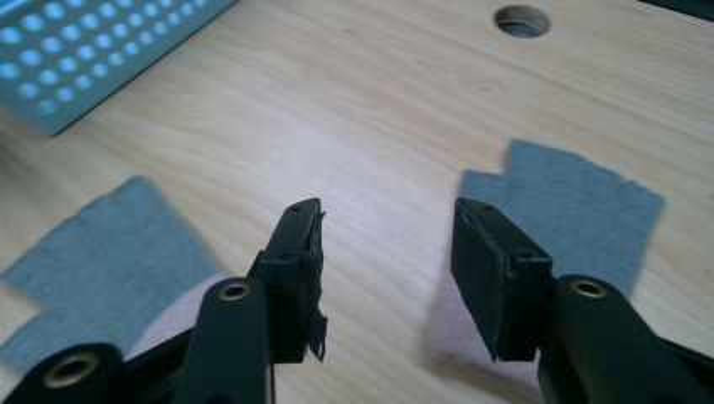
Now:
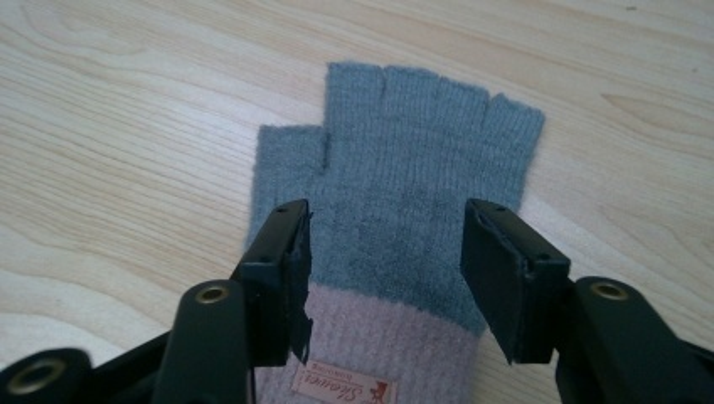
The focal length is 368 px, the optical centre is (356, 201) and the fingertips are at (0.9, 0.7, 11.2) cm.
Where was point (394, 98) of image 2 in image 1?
[557, 169]
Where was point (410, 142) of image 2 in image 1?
[566, 198]
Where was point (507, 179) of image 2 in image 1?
[635, 236]
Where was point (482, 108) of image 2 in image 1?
[618, 187]
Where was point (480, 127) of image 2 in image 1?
[616, 198]
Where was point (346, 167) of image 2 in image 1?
[522, 205]
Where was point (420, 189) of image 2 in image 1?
[575, 227]
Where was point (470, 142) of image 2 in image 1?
[609, 206]
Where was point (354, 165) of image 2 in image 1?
[528, 205]
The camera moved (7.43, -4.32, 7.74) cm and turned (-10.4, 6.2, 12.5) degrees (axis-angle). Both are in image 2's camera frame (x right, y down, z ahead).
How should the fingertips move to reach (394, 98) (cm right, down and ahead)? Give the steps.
Match in image 1: (557, 169)
Lens distortion: small
With the camera's turn undone = (557, 169) rotated by (10.4, -6.2, -12.5) degrees = (497, 65)
Parallax in x = 497 − 394 = 103 px
Pixels from centre = 497 − 356 = 141 px
Depth = (focal length × move right − pixels from centre × move ahead) / parallax = (368 × 7.43 − 141 × 7.74) / 103 = (2734.24 − 1091.34) / 103 = 1642.9 / 103 = 16.0 cm
Right of the camera = (x − centre x) × depth / focal length = (394 − 356) × 16.0 / 368 = 1.7 cm
Down from the camera = (y − centre y) × depth / focal length = (98 − 201) × 16.0 / 368 = -4.5 cm
From the fingertips = (right, down, depth) − fingertips = (1.7, -4.5, 16.0) − (0.9, 0.7, 11.2) = (0.8, -5.2, 4.8) cm
Between the fingers? no
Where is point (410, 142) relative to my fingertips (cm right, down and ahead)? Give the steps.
Match in image 1: (566, 198)
Lens distortion: small
With the camera's turn undone = (566, 198) rotated by (10.4, -6.2, -12.5) degrees = (509, 92)
Parallax in x = 509 − 410 = 99 px
Pixels from centre = 509 − 356 = 153 px
Depth = (focal length × move right − pixels from centre × move ahead) / parallax = (368 × 7.43 − 153 × 7.74) / 99 = (2734.24 − 1184.22) / 99 = 1550.02 / 99 = 15.7 cm
Right of the camera = (x − centre x) × depth / focal length = (410 − 356) × 15.7 / 368 = 2.3 cm
Down from the camera = (y − centre y) × depth / focal length = (142 − 201) × 15.7 / 368 = -2.5 cm
From the fingertips = (right, down, depth) − fingertips = (2.3, -2.5, 15.7) − (0.9, 0.7, 11.2) = (1.4, -3.2, 4.5) cm
Between the fingers? no
